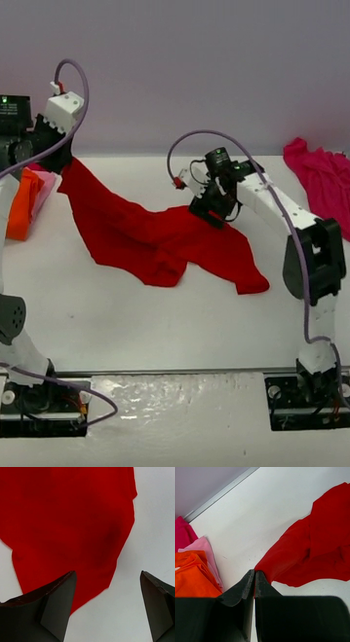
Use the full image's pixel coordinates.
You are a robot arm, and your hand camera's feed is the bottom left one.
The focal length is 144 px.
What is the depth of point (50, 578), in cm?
23.6
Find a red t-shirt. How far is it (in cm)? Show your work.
Pixel: (65, 514)
Opposite edges: (2, 540), (125, 540)
Size in pixels = 125 - 2 = 123 px
Physical size ≈ 17.9 cm
Depth = focal length * physical size / size in pixels = 144 * 17.9 / 123 = 21.0 cm
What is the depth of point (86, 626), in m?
0.311
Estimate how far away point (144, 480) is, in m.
0.203
